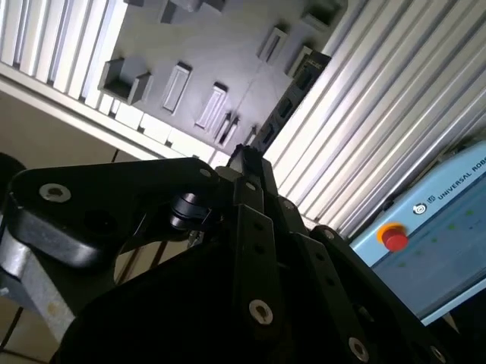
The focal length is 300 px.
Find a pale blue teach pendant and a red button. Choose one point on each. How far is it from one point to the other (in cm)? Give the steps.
Pale blue teach pendant: at (440, 243), depth ≈ 41.2 cm
Red button: at (394, 239), depth ≈ 38.0 cm
Offset across the image ≈ 8.2 cm
Depth offset = 41.2 - 38.0 = 3.2 cm
Straight-line distance = sqrt(offset across the image^2 + depth offset^2) = sqrt(8.2^2 + 3.2^2) = 8.8 cm
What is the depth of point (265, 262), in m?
0.078
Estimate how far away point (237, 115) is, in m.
0.367
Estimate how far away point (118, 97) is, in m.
0.328
